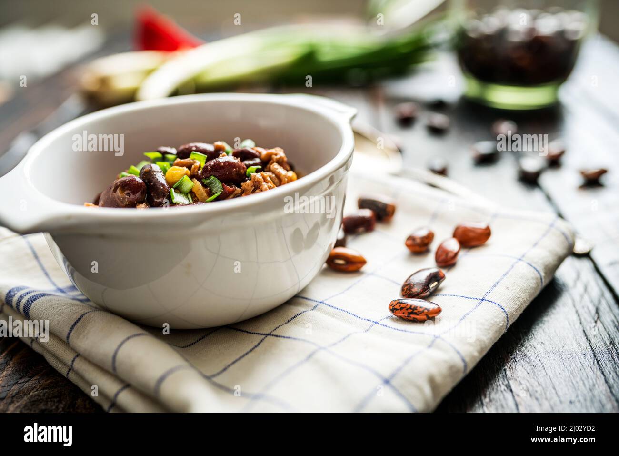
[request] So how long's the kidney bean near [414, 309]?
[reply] 0.019m
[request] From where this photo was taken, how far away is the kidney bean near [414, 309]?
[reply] 0.312m
